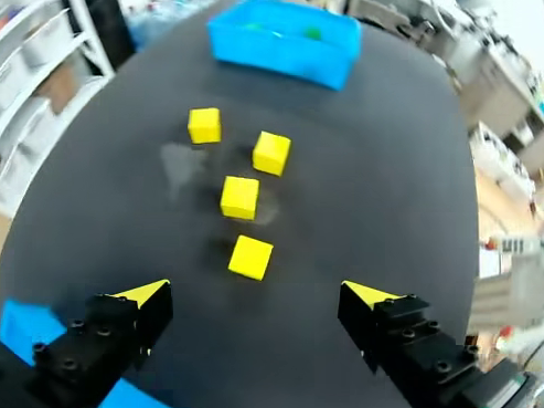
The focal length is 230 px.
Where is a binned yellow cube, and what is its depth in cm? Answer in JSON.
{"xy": [272, 147], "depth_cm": 23.4}
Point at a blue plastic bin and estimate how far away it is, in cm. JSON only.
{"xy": [262, 33], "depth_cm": 27.1}
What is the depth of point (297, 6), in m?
0.32
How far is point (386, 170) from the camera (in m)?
0.26
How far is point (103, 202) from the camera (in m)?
0.24
